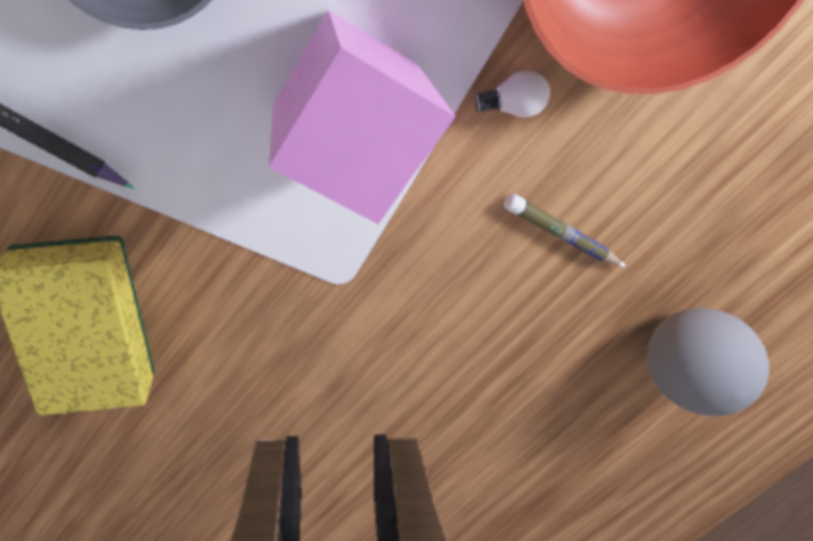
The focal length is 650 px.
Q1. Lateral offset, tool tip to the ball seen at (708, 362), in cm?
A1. right 22 centimeters

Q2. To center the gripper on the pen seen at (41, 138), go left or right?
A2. left

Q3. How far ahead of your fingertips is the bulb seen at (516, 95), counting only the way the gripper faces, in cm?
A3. 26 centimeters

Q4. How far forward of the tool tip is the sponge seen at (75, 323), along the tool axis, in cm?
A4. 23 centimeters

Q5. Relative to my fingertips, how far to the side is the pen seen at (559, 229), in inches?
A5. right 5 inches

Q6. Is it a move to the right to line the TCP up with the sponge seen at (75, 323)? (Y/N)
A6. N

